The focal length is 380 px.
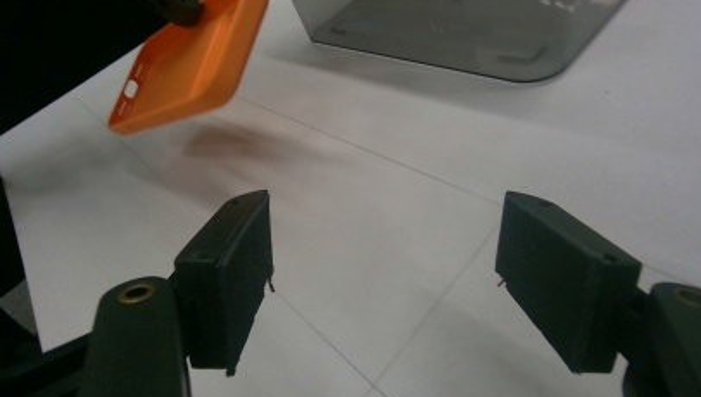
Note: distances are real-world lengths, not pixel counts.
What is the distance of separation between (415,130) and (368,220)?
0.07 m

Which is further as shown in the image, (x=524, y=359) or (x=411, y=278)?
(x=411, y=278)

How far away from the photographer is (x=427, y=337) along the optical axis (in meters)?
0.14

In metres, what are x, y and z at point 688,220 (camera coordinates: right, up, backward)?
(0.125, -0.008, -0.137)

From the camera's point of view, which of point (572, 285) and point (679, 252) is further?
point (679, 252)

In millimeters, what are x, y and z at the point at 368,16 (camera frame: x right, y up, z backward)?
(14, 143, -294)

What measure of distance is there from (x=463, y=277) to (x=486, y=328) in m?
0.02

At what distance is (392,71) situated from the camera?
263 millimetres

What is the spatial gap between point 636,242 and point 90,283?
284mm

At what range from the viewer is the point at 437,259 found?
16.2cm

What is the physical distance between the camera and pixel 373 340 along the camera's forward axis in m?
0.15

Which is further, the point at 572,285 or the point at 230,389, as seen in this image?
the point at 230,389

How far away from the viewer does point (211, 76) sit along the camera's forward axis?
165 mm

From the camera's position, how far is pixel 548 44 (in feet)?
0.71

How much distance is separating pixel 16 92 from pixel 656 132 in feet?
2.65

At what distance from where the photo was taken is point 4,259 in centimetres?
104.5

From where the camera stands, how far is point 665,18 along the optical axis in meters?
0.20

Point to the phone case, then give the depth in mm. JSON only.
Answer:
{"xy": [189, 68], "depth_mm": 216}
